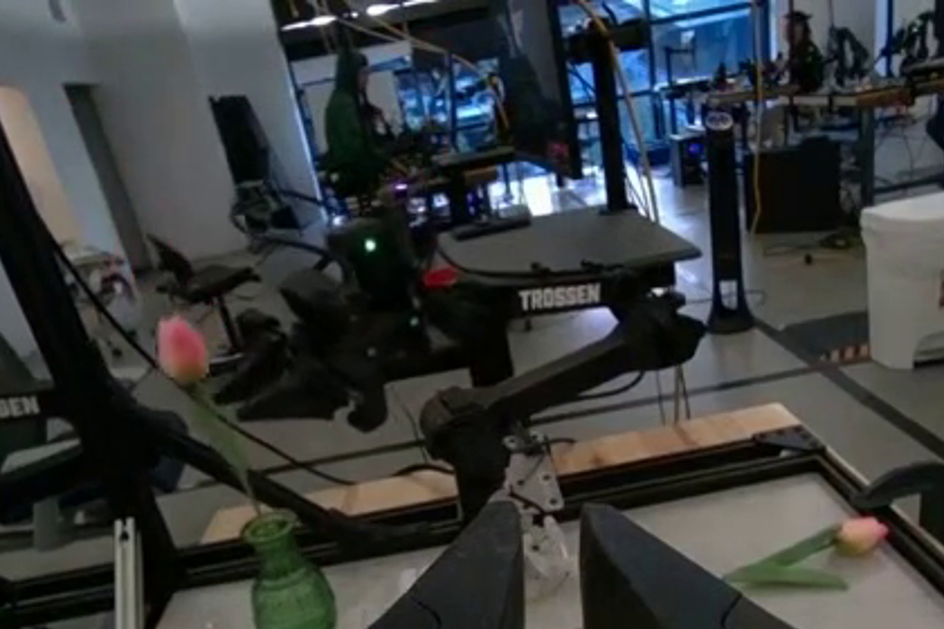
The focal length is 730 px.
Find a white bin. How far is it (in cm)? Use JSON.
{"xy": [931, 275], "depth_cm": 271.0}
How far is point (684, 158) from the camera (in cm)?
502.8
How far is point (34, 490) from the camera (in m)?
0.79
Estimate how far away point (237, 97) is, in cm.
524.6
